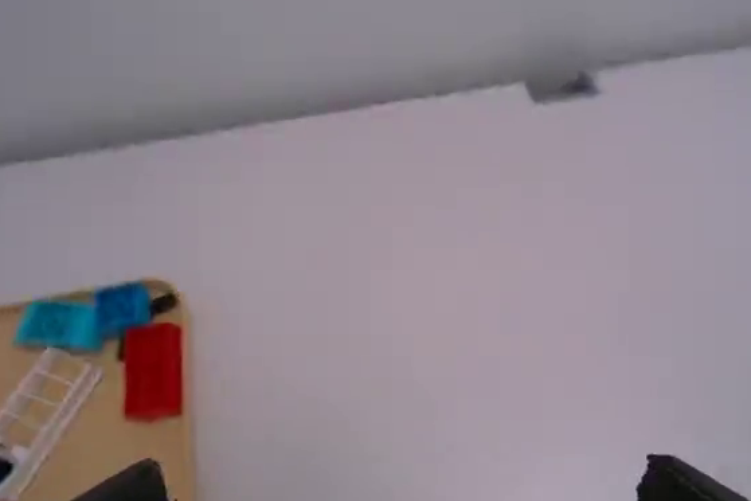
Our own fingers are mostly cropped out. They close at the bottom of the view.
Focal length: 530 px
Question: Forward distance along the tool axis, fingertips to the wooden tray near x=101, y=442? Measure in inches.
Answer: 8.1 inches

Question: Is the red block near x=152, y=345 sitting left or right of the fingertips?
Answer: left

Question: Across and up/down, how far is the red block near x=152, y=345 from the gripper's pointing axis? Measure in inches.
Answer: left: 7.0 inches and down: 4.7 inches

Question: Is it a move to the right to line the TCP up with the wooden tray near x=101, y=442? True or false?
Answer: false

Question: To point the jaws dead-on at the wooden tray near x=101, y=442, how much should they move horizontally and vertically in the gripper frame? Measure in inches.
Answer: left: 8.2 inches and down: 6.9 inches

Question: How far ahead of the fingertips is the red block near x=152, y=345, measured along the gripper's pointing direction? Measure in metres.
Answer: 0.244 metres

